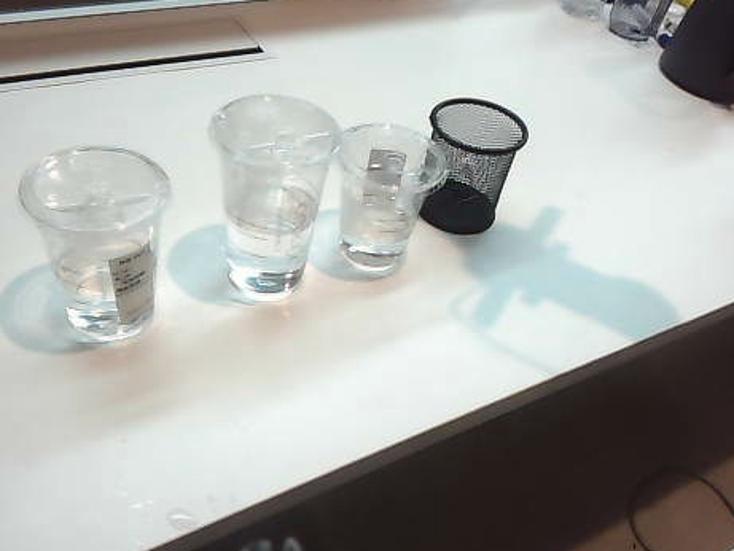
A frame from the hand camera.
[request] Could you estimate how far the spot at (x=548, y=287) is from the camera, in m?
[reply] 0.673 m
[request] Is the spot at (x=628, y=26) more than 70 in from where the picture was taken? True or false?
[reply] False
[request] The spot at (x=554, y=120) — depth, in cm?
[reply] 91.1 cm
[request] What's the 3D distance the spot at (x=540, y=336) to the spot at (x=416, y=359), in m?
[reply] 0.118 m
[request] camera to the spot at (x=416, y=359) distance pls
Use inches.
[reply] 22.9 in
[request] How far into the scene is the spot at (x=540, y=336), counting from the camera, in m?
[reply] 0.625 m
